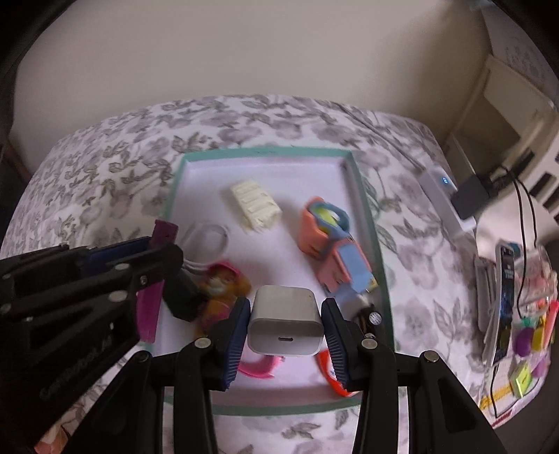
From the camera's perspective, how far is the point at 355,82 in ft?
1.11

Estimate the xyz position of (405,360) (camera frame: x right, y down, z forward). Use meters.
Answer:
(0.049, 0.046, 0.067)

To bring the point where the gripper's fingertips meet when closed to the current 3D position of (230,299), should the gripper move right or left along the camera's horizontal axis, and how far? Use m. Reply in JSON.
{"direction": "left", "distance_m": 0.046}

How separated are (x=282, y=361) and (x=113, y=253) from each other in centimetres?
16.5

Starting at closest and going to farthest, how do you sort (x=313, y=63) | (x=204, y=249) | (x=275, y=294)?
(x=275, y=294) < (x=204, y=249) < (x=313, y=63)

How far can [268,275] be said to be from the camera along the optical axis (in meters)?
0.22

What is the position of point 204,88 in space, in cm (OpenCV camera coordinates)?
(-17.9, -35.8, 36.5)

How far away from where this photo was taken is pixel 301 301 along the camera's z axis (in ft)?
0.41

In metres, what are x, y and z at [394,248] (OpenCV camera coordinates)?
(0.133, 0.002, 0.235)

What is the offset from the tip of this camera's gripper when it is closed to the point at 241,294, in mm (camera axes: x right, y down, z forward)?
(-37, 5, 50)

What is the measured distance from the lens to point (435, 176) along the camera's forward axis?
0.26 m

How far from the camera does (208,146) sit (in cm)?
30.1

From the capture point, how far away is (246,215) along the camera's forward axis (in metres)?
0.19

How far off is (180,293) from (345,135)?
1.099 feet

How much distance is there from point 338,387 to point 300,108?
43.6cm

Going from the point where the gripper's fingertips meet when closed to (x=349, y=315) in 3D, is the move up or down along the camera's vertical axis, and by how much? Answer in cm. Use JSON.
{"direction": "down", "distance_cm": 3.2}

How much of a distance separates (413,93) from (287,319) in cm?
52.9

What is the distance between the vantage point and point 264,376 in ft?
0.54

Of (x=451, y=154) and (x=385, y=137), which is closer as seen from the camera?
(x=385, y=137)

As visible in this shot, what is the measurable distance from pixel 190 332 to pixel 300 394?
4.78 inches

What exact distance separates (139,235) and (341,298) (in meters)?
0.25

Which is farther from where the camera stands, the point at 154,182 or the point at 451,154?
the point at 451,154

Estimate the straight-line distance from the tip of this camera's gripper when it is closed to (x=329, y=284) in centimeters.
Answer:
7.0

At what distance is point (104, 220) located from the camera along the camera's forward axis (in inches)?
9.59

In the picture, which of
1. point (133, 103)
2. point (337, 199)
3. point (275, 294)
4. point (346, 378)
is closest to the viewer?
point (346, 378)

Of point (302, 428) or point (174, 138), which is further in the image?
point (174, 138)

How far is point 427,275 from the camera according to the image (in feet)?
0.72
